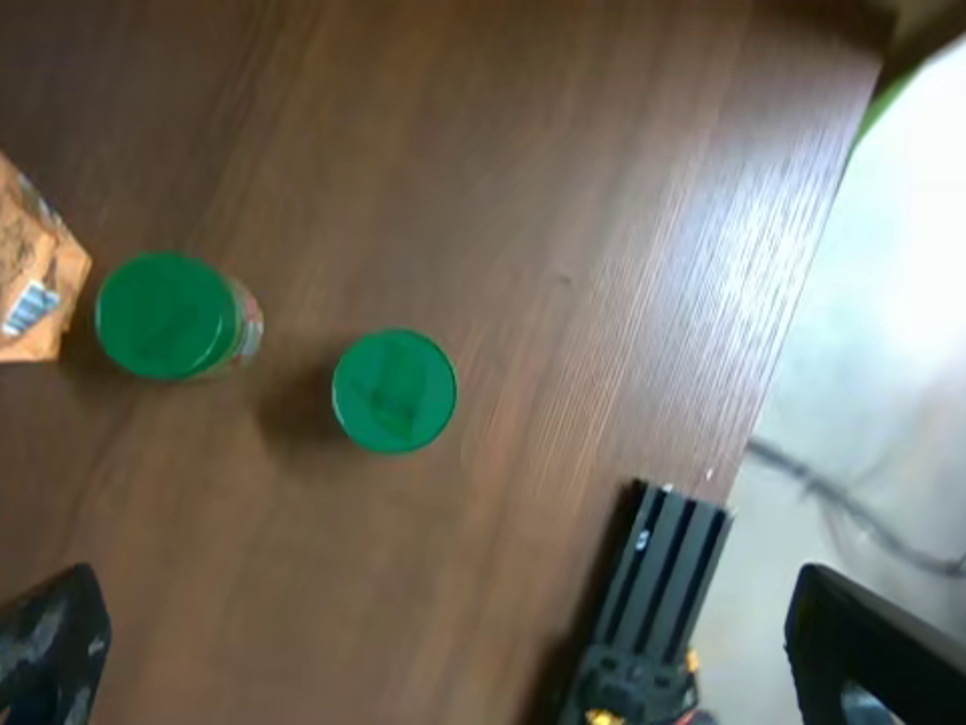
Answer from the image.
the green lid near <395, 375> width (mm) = 64
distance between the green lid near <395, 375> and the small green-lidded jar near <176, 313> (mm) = 118
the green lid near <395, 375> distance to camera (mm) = 340
